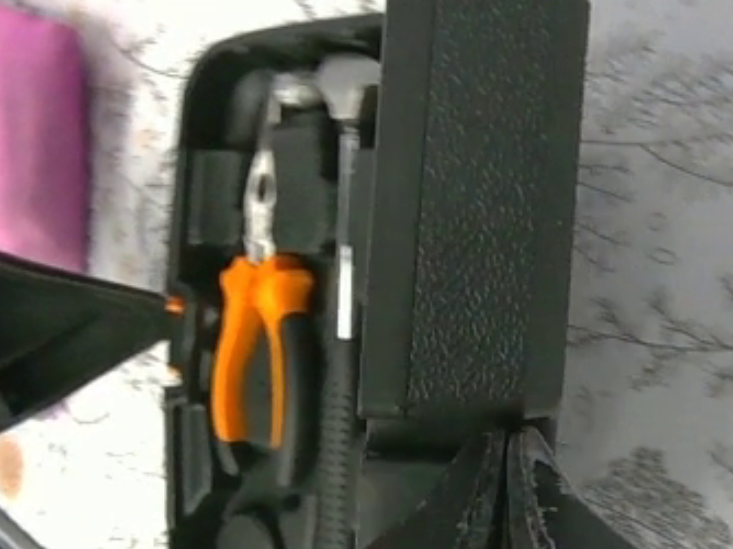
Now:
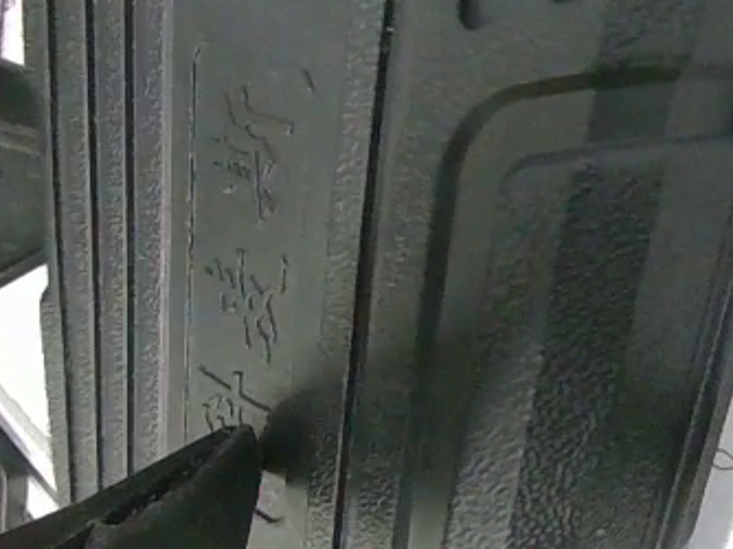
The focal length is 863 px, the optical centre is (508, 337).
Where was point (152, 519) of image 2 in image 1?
on the gripper
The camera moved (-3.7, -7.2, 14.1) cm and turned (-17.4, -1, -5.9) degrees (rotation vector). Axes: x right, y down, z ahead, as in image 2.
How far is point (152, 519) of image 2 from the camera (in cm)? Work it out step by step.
Match in image 1: it moves with the camera, so can't triangulate
Estimated depth ≈ 10.6 cm
